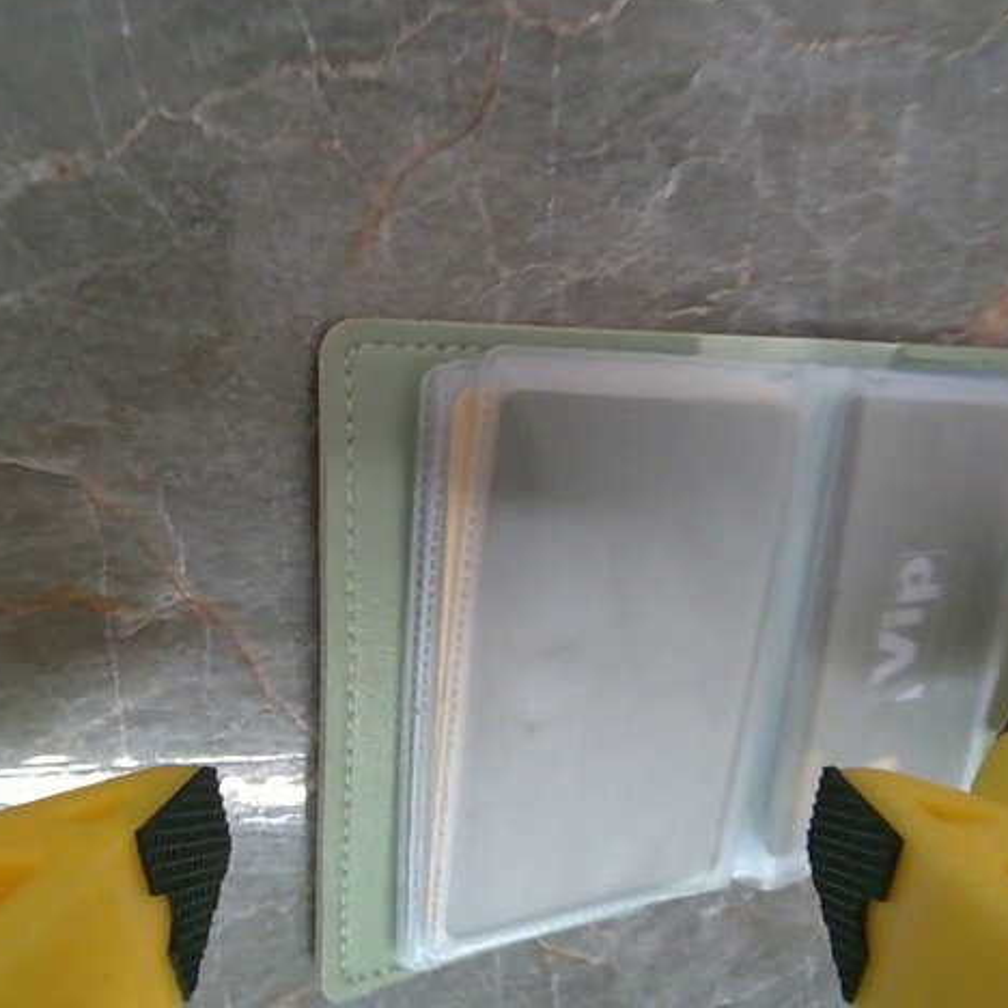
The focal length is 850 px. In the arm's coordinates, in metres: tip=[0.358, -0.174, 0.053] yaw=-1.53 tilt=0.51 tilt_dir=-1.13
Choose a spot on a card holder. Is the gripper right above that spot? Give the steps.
Card holder: at (352, 621)
Where the gripper would land: (401, 669)
Gap right in the image ≈ -0.008 m
Gap up in the image ≈ 0.009 m
Image right, in the arm's axes = (cos(yaw), sin(yaw)) = (cos(-1.53), sin(-1.53)) = (0.041, -0.999)
Image up, in the arm's axes = (-sin(yaw), cos(yaw)) = (0.999, 0.041)
Move = gap right · image right + gap up · image up = -0.008 · (0.041, -0.999) + 0.009 · (0.999, 0.041) = (0.009, 0.008) m
Target = tip + move = (0.358, -0.174) + (0.009, 0.008) = (0.367, -0.166) m
Distance to move = √(0.009² + 0.008²) = 0.012 m
Lined up (within 0.02 m)? 0.012 < 0.02, so yes
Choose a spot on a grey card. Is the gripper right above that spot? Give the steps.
Grey card: at (614, 621)
Where the gripper would land: (401, 669)
Gap right in the image ≈ 0.034 m
Gap up in the image ≈ 0.003 m
Image right, in the arm's axes = (cos(yaw), sin(yaw)) = (cos(-1.53), sin(-1.53)) = (0.041, -0.999)
Image up, in the arm's axes = (-sin(yaw), cos(yaw)) = (0.999, 0.041)
Move = gap right · image right + gap up · image up = 0.034 · (0.041, -0.999) + 0.003 · (0.999, 0.041) = (0.004, -0.034) m
Target = tip + move = (0.358, -0.174) + (0.004, -0.034) = (0.362, -0.208) m
Distance to move = √(0.004² + (-0.034)²) = 0.034 m
Lined up (within 0.02 m)? 0.034 ≥ 0.02, so no
